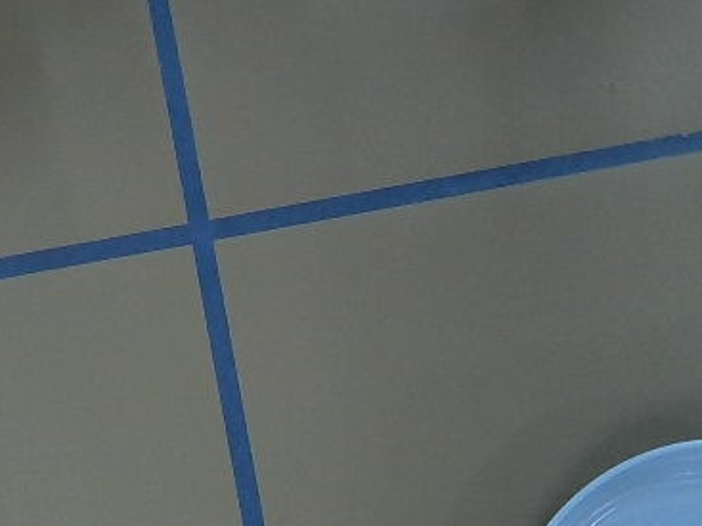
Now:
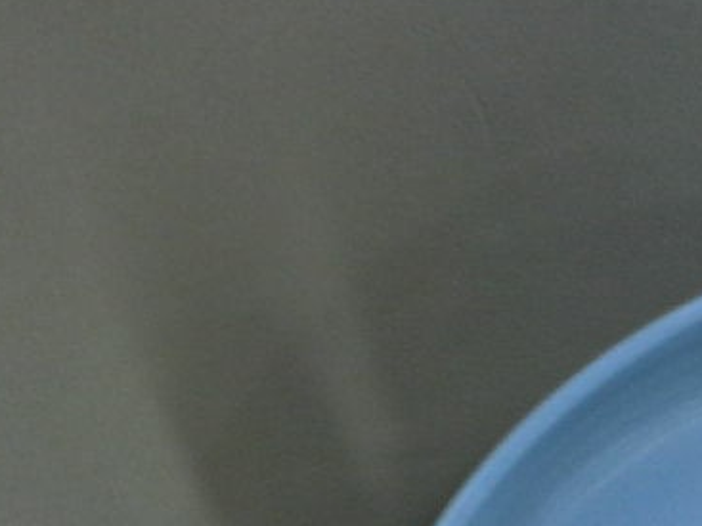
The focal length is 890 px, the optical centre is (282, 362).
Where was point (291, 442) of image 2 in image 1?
[518, 480]
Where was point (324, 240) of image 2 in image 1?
[540, 409]
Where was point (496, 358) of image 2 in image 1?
[598, 463]
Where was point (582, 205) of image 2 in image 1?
[636, 412]
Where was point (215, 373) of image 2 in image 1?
[494, 450]
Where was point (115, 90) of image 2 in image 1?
[477, 348]
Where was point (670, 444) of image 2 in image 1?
[660, 503]
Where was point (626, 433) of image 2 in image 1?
[644, 495]
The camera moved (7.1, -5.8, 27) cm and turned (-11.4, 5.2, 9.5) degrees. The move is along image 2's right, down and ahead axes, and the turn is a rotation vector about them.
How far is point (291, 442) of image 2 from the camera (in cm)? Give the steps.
Same point in image 1: (518, 480)
Lens distortion: small
With the camera's turn undone = (518, 480) rotated by (11.4, -5.2, -9.5) degrees = (434, 269)
Parallax in y = 269 - 442 = -173 px
Pixels from centre = 269 - 362 = -93 px
Depth = (focal length * move down - pixels from centre * move ahead) / parallax = (890 * (-5.8) - (-93) * 27) / (-173) = (-5162 - (-2511)) / (-173) = -2651 / (-173) = 15.3 cm
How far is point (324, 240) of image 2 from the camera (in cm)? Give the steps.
Same point in image 1: (540, 409)
Lens distortion: small
With the camera's turn undone = (540, 409) rotated by (11.4, -5.2, -9.5) degrees = (447, 196)
Parallax in x = 447 - 324 = 123 px
Pixels from centre = 447 - 282 = 165 px
Depth = (focal length * move right - pixels from centre * move ahead) / parallax = (890 * 7.1 - 165 * 27) / 123 = (6319 - 4455) / 123 = 1864 / 123 = 15.2 cm
